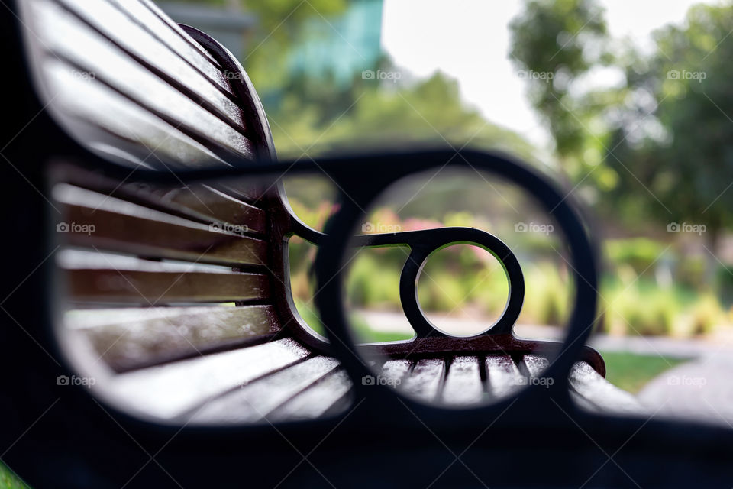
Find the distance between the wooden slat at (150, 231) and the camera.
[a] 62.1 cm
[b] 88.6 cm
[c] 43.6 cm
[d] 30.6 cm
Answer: b
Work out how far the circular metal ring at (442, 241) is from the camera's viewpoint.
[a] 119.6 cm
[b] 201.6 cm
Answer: a
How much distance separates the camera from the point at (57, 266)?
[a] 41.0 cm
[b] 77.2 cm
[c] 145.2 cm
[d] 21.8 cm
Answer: b
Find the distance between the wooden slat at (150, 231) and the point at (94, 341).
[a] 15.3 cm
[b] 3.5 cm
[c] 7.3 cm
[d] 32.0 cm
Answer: a
